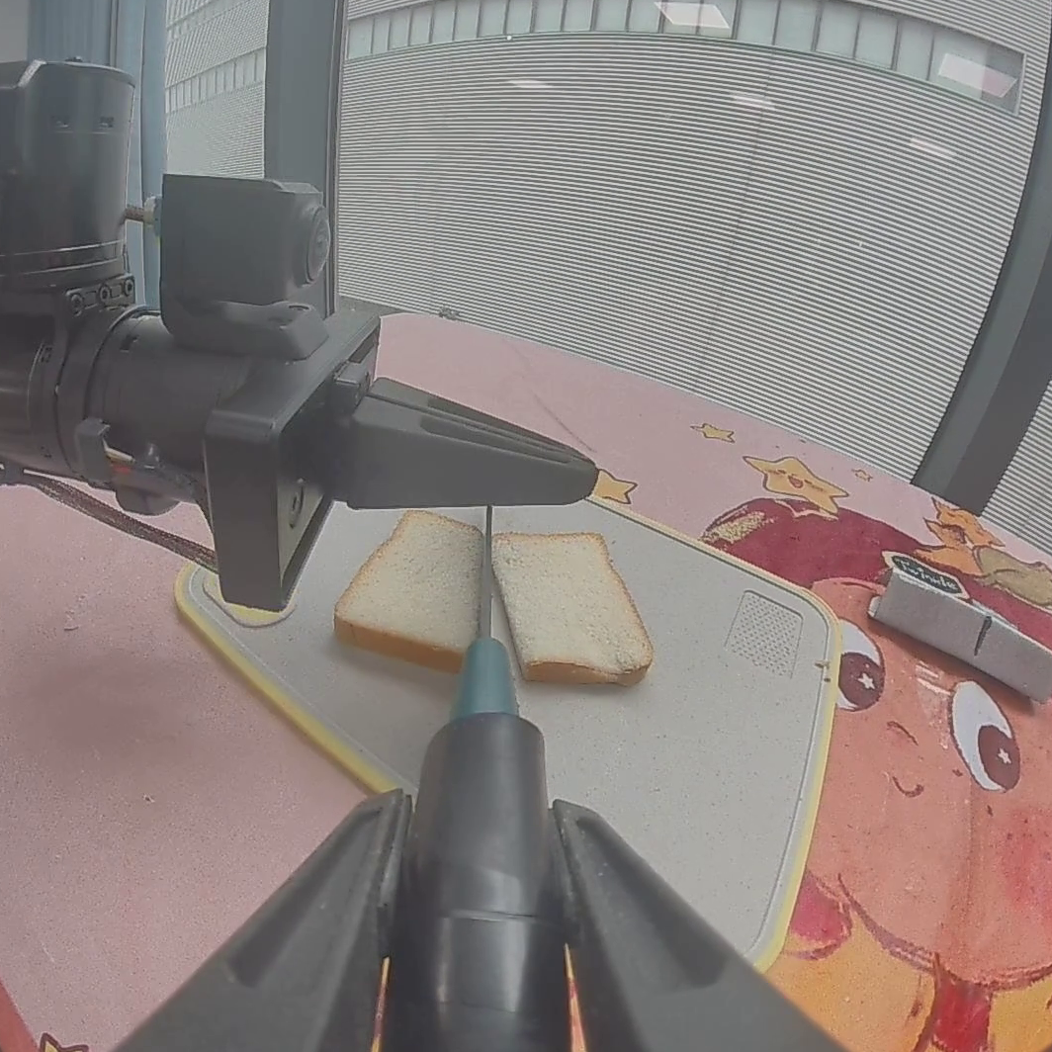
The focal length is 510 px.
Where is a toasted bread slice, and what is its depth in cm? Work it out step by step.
Position in the image: (412, 589)
Edges: (358, 571), (481, 603)
Size in pixels = √((481 − 358)² + (603 − 571)²) = 127 px
True size ≈ 5.0 cm
Distance from the camera = focal length × true size / size in pixels = 510 × 5.0 / 127 = 20.1 cm
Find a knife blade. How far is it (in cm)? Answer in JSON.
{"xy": [486, 568], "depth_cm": 20.8}
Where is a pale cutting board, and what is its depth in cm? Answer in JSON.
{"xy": [723, 708], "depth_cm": 17.8}
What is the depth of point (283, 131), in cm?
95.6
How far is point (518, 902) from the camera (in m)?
0.06
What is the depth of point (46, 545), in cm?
21.6
